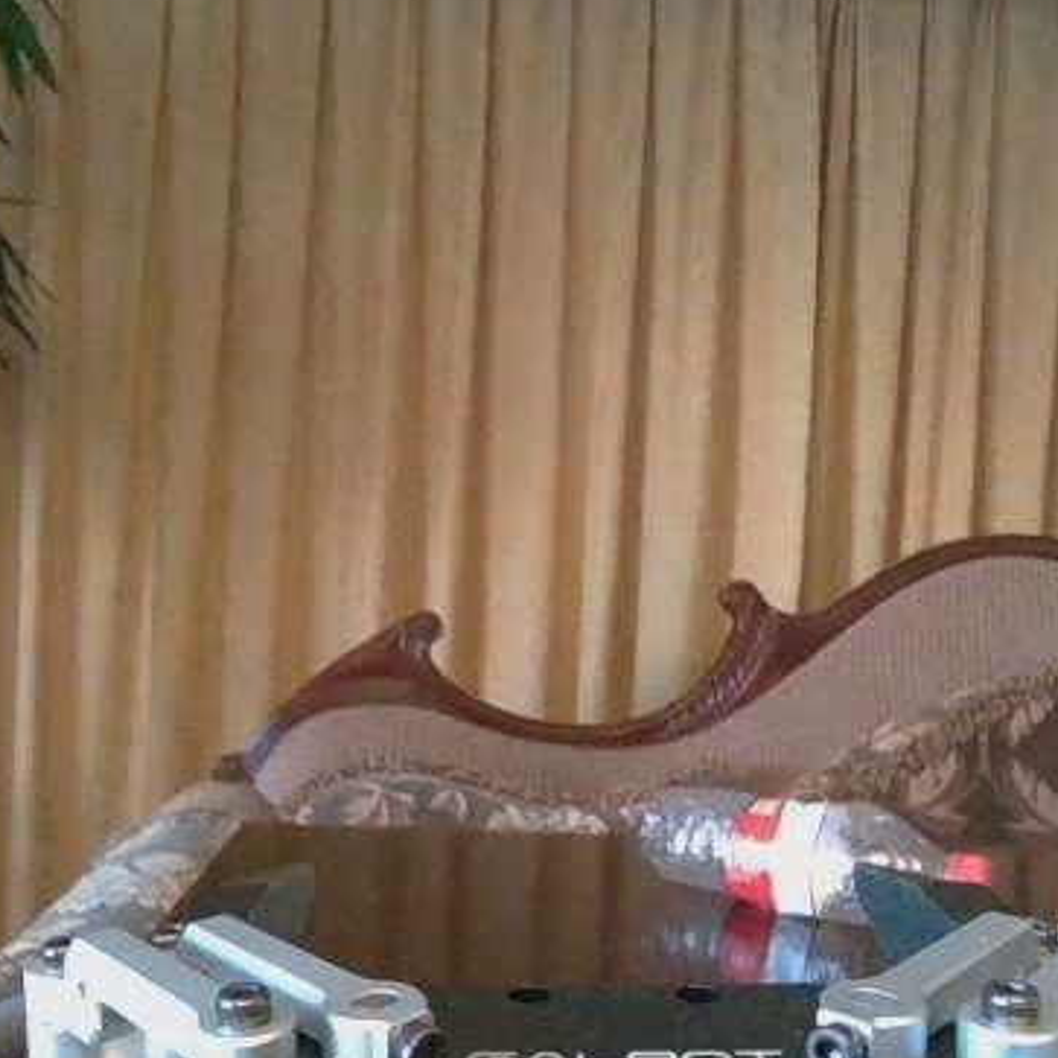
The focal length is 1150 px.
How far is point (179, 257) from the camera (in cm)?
243.0
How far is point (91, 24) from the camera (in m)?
2.389
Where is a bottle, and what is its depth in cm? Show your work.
Location: (788, 855)
Edge pixels: (802, 913), (812, 803)
Size in pixels = sqrt((812 - 802)^2 + (913 - 803)^2) = 110 px
Real size ≈ 6.3 cm
Distance = focal length * real size / size in pixels = 1150 * 6.3 / 110 = 65.9 cm
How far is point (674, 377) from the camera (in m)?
2.513
